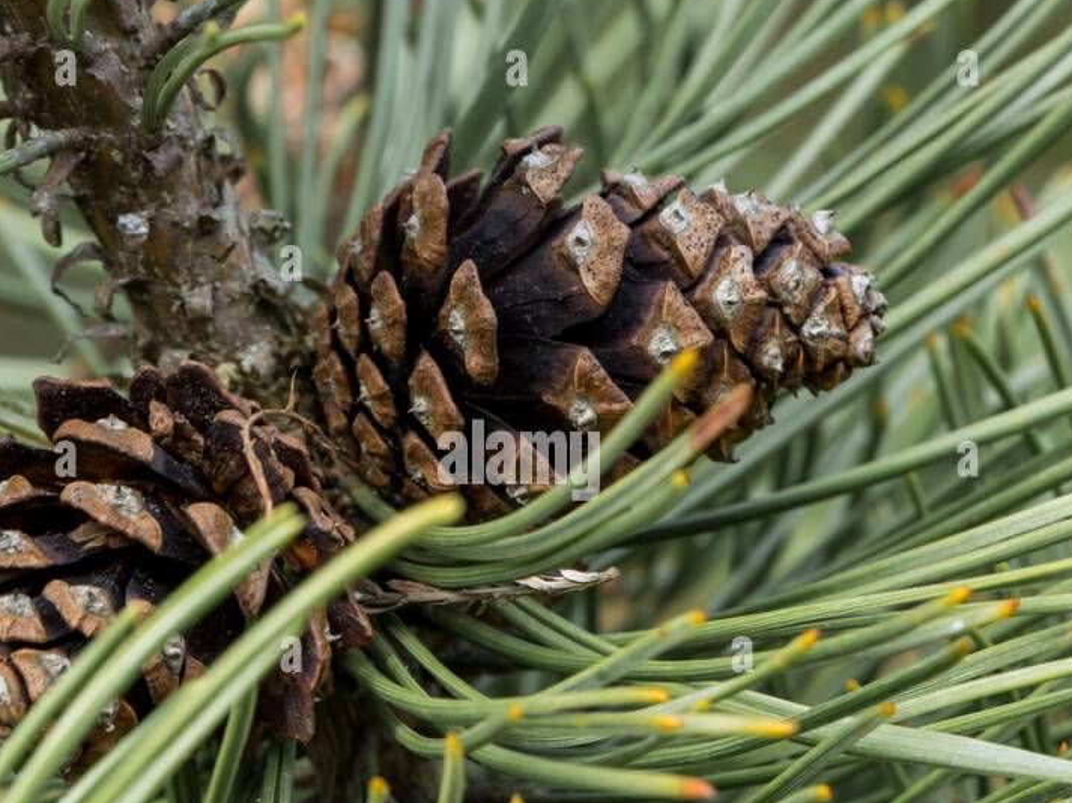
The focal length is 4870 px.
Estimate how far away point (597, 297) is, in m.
0.390
